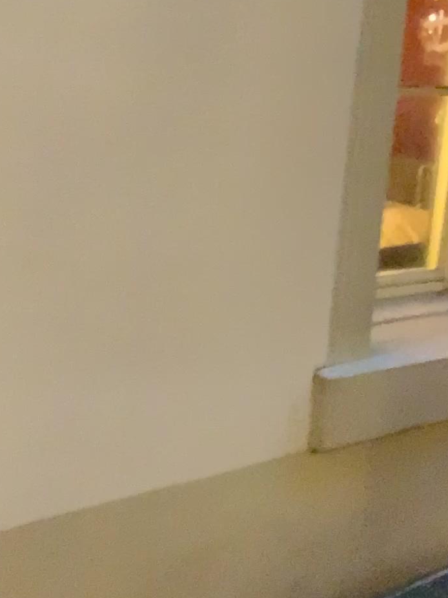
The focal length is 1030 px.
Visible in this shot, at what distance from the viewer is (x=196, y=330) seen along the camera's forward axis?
180 centimetres

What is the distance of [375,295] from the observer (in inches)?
94.0

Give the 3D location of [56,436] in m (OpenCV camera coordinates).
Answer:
(-0.27, 0.22, 1.66)

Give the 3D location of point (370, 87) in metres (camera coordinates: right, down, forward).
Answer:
(0.28, -0.40, 1.95)

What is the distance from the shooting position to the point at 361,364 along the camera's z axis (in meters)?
2.11

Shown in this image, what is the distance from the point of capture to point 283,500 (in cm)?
203

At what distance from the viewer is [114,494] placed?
1.76 m

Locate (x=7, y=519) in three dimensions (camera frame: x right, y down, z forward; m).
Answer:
(-0.34, 0.35, 1.63)

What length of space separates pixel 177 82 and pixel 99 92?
15cm

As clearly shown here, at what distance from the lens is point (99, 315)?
166cm

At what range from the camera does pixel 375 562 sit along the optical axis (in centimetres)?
226

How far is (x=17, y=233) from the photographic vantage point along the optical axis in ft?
5.03

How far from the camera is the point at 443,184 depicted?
252 centimetres
